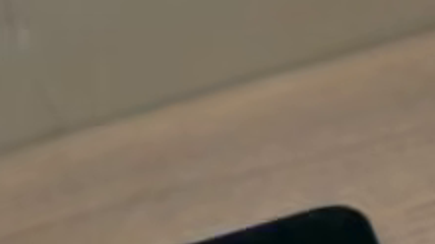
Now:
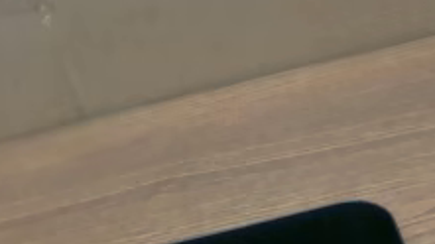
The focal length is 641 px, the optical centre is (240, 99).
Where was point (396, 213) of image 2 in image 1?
[374, 216]
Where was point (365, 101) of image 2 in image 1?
[341, 105]
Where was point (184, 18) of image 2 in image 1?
[159, 29]
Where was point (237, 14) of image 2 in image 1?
[212, 23]
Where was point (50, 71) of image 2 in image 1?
[26, 87]
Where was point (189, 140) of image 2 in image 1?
[168, 151]
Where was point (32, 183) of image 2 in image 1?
[11, 200]
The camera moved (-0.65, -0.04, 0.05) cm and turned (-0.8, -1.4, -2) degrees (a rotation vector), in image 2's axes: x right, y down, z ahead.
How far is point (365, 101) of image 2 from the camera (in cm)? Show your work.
Same point in image 1: (341, 105)
Lens distortion: small
With the camera's turn undone = (341, 105) rotated by (0.8, 1.4, 2) degrees = (357, 100)
Disparity in x = 357 - 365 = -8 px, too small to triangulate
Depth ~ 54.1 cm
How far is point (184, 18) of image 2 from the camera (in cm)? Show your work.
Same point in image 1: (159, 29)
Lens distortion: small
With the camera's turn undone = (159, 29) rotated by (0.8, 1.4, 2) degrees = (177, 18)
Disparity in x = 177 - 184 = -7 px, too small to triangulate
Depth ~ 61.0 cm
